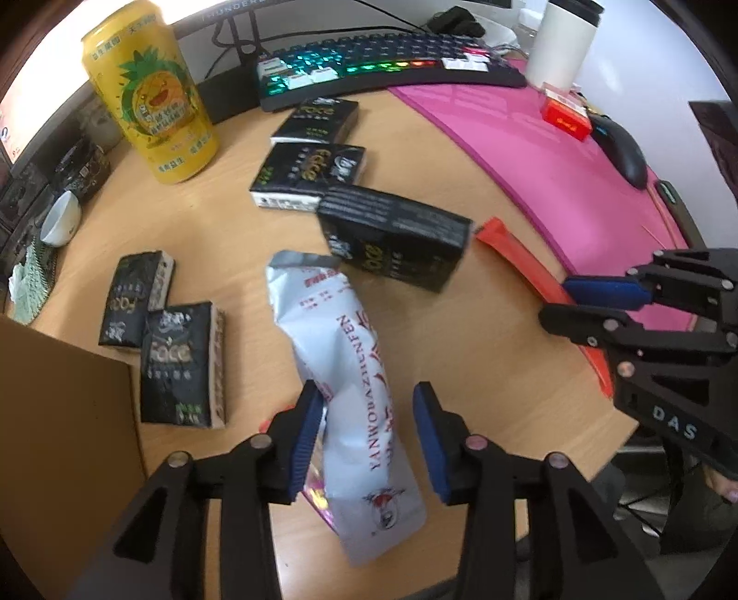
[request] How long is it, the black box at (393, 236)? Reply in plain English.
[reply] 59 millimeters or so.
[request] How far into the scene is the keyboard, counting from the camera? Reply in plain English.
[reply] The keyboard sits about 187 millimeters away.
